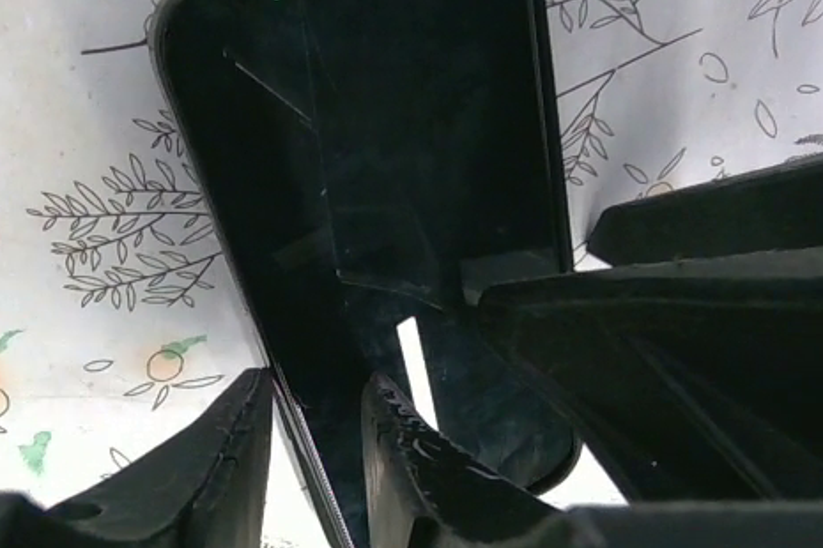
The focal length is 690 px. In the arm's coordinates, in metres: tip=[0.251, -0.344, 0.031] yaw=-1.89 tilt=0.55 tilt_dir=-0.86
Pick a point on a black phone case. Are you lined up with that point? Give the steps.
Black phone case: pixel (307, 453)
Going straight down, the gripper lands at: (312, 383)
Error right in the picture ~ 0.000 m
Error up in the picture ~ -0.020 m
Picture right, in the arm's axes = (cos(yaw), sin(yaw)) = (cos(-1.89), sin(-1.89)) = (-0.314, -0.949)
Picture up, in the arm's axes = (-sin(yaw), cos(yaw)) = (0.949, -0.314)
Move = error right * picture right + error up * picture up = 0.000 * (-0.314, -0.949) + (-0.020) * (0.949, -0.314) = (-0.019, 0.006) m
Goal = tip + move = (0.251, -0.344) + (-0.019, 0.006) = (0.232, -0.338) m
Length of the move = sqrt((-0.019)**2 + 0.006**2) = 0.01992 m
Lined up (within 0.02 m)? 0.01992 < 0.02, so yes
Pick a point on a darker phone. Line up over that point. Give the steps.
Darker phone: pixel (358, 73)
Going straight down, the gripper lands at: (312, 383)
Error right in the picture ~ 0.007 m
Error up in the picture ~ 0.065 m
Picture right, in the arm's axes = (cos(yaw), sin(yaw)) = (cos(-1.89), sin(-1.89)) = (-0.314, -0.949)
Picture up, in the arm's axes = (-sin(yaw), cos(yaw)) = (0.949, -0.314)
Move = error right * picture right + error up * picture up = 0.007 * (-0.314, -0.949) + 0.065 * (0.949, -0.314) = (0.059, -0.027) m
Goal = tip + move = (0.251, -0.344) + (0.059, -0.027) = (0.310, -0.371) m
Length of the move = sqrt(0.059**2 + (-0.027)**2) = 0.065 m
Lined up to begin with (within 0.02 m)? 0.065 >= 0.02, so no
